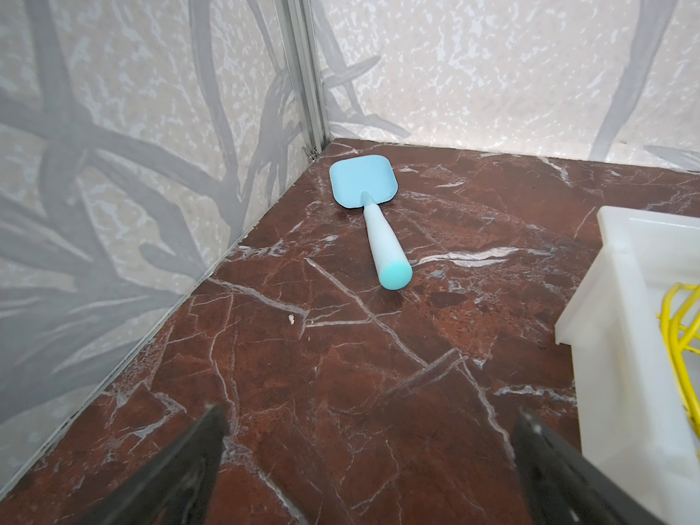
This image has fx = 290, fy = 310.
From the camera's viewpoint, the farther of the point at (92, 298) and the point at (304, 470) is the point at (92, 298).
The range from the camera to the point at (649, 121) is 31 centimetres.
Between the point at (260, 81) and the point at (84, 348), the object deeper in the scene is the point at (260, 81).
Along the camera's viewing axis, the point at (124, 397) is 21 centimetres out.
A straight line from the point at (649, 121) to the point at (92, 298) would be 59 centimetres long.
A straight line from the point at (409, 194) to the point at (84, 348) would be 33 centimetres long.
